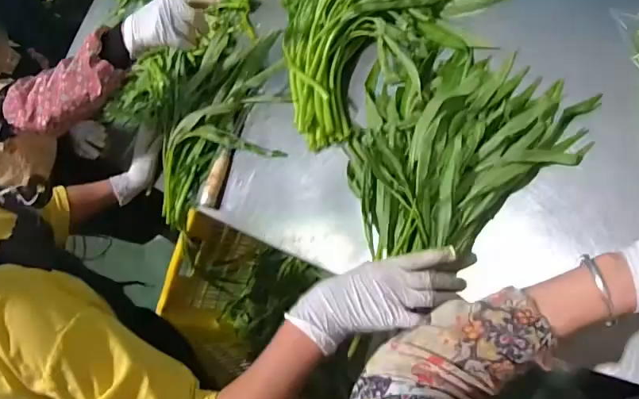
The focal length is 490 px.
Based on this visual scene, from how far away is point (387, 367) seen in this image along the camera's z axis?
12.96 inches

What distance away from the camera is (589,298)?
32.7 centimetres

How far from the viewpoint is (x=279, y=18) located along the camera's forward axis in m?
0.810

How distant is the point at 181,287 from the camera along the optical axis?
3.858 feet

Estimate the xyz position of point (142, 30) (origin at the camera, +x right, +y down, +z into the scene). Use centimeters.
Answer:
(-26.4, -22.8, 63.2)

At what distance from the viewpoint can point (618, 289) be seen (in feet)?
1.024

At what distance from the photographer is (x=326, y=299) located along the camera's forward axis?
48.2cm

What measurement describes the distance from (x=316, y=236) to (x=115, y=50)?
0.403m

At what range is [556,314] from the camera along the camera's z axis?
0.332 metres

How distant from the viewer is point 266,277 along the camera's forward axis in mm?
1254

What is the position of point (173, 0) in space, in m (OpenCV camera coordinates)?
(-0.216, -0.264, 0.616)

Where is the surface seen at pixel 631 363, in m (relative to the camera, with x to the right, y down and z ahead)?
(0.300, 0.172, 0.392)

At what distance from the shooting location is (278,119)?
73.9 cm
